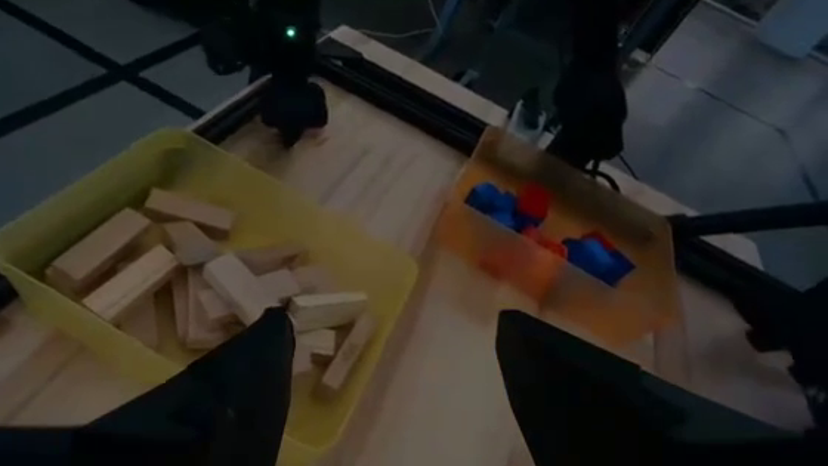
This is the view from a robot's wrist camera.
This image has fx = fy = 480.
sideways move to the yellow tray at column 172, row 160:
18.0 centimetres left
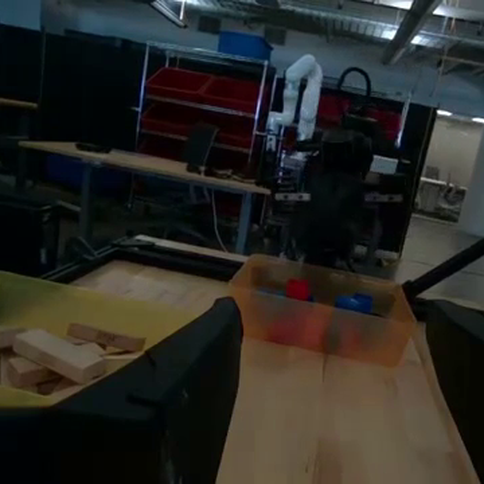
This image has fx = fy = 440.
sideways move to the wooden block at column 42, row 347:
22.9 centimetres left
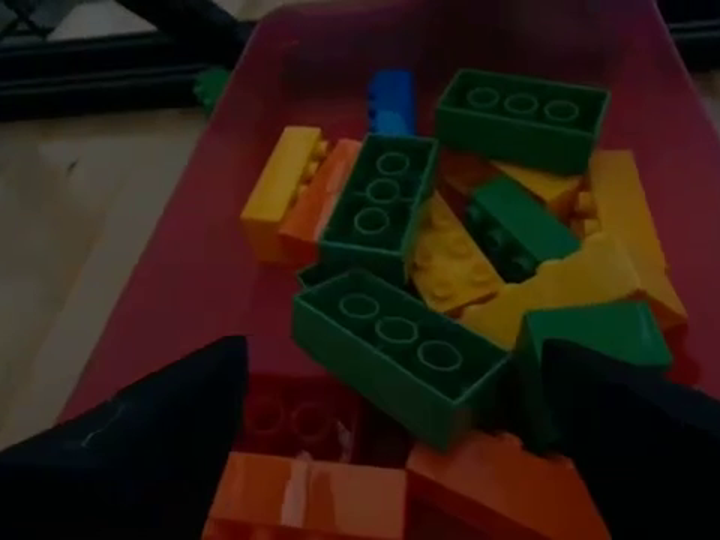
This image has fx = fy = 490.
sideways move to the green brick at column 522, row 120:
5.7 centimetres right
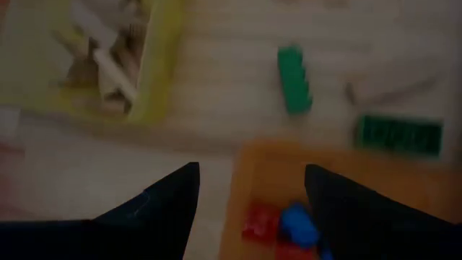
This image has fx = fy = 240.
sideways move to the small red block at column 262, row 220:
1.8 centimetres right
